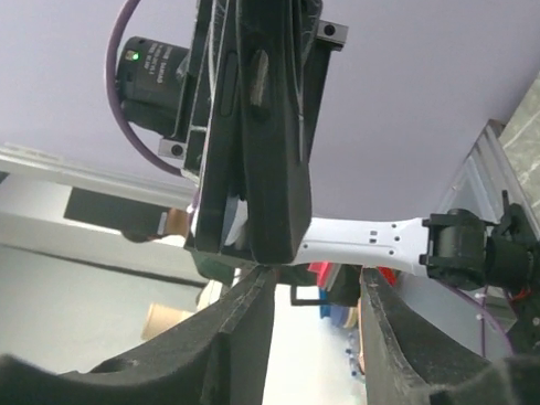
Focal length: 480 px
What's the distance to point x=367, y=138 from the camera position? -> Approx. 0.830 meters.
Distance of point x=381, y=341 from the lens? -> Approx. 0.084 meters.
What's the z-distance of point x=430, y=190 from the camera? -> Approx. 0.888 meters.
